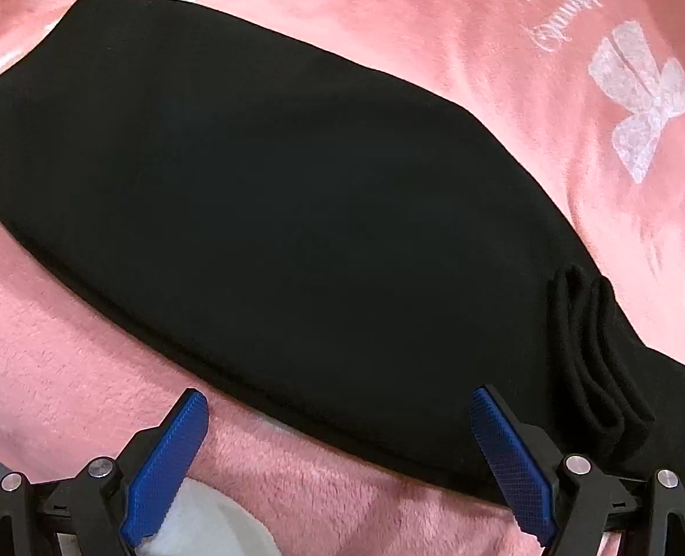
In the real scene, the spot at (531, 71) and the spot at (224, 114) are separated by 469 mm, point to point.
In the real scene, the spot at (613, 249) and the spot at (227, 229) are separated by 491 mm, point to point.
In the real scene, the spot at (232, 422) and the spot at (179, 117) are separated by 131 mm, point to point.
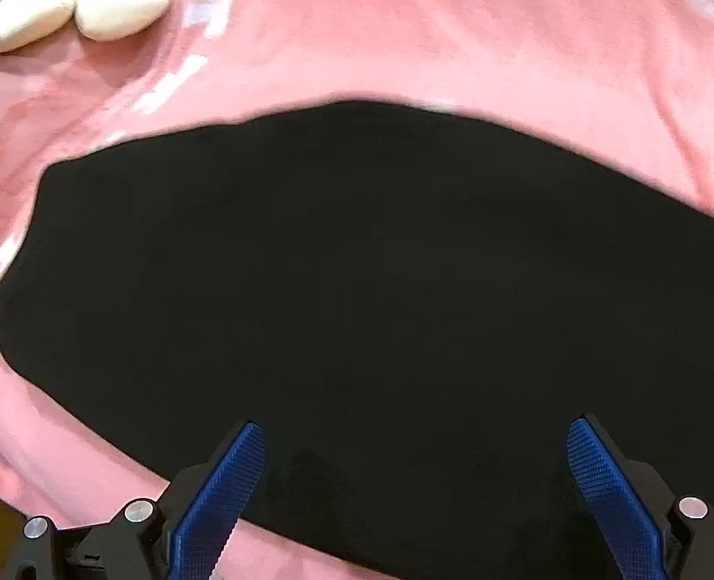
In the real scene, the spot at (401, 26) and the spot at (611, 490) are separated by 462 mm, point to point.
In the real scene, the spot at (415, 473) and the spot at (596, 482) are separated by 71 mm, point to point.
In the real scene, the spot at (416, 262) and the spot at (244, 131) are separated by 141 mm, point to point.
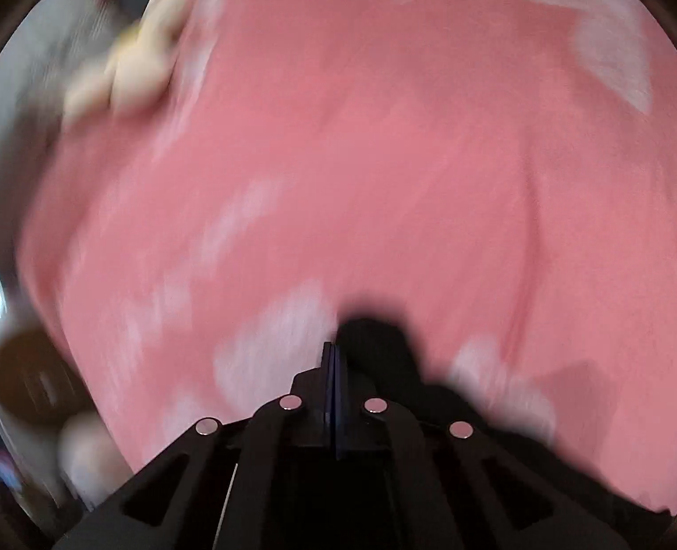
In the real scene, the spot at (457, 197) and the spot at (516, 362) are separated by 132 mm, point to point.
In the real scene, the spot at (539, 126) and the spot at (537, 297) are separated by 175 mm, point to point.
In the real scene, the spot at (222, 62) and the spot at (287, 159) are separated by 306 mm, point to point.
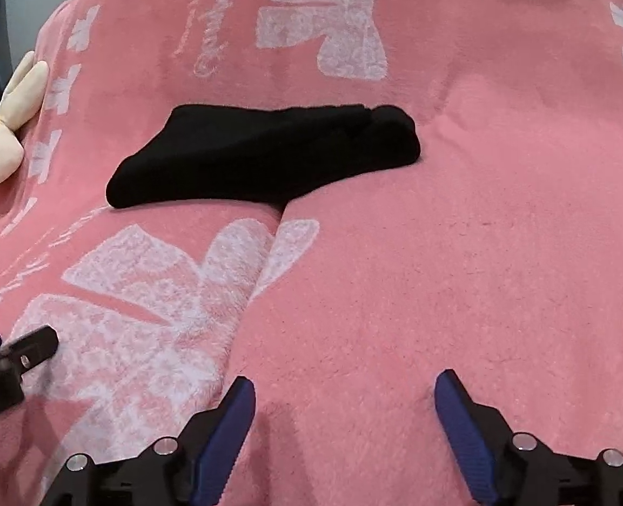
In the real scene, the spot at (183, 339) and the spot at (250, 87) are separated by 423 mm, point to point.
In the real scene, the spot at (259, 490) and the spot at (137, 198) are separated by 314 mm, point to point.
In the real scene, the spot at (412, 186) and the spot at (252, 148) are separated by 148 mm, point to point.
